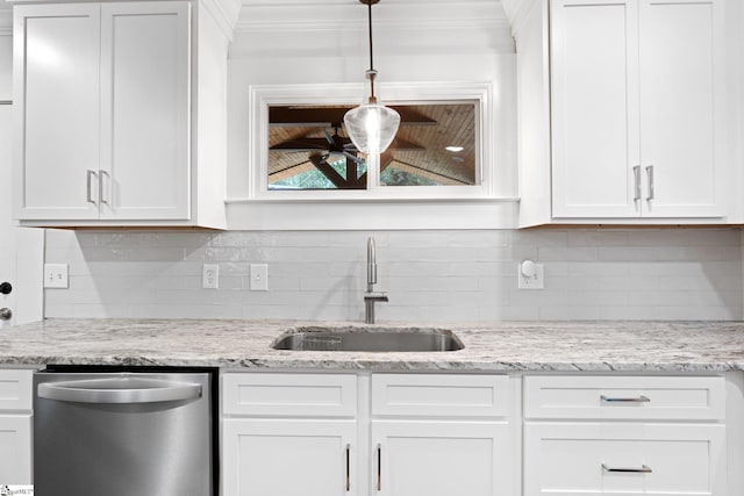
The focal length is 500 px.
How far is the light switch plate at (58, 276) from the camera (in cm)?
231.6
